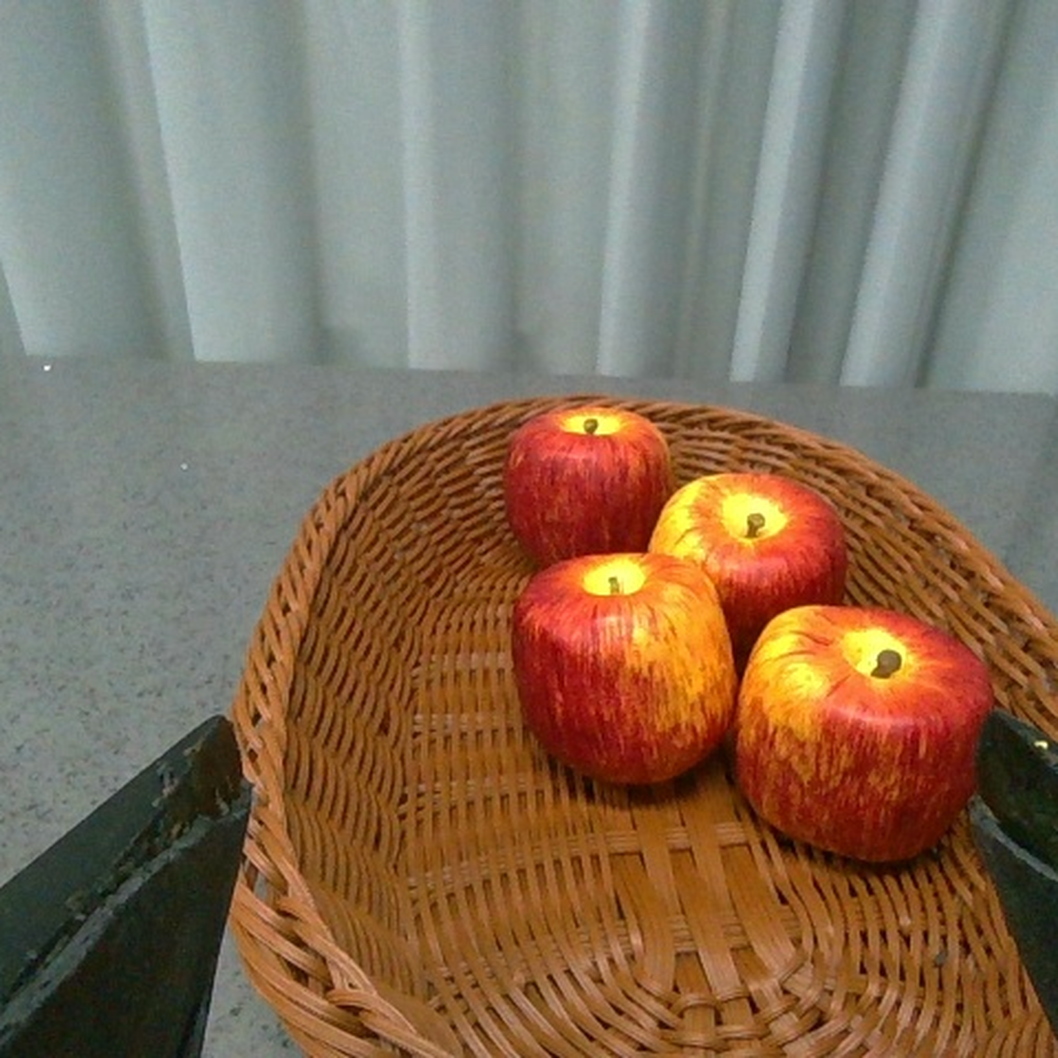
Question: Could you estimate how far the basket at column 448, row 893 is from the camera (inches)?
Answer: 9.6 inches

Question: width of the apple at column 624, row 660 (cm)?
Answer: 6.5 centimeters

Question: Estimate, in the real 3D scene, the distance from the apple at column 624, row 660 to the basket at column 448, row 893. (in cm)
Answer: 8.1 centimeters

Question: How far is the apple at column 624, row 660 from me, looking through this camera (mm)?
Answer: 248 millimeters

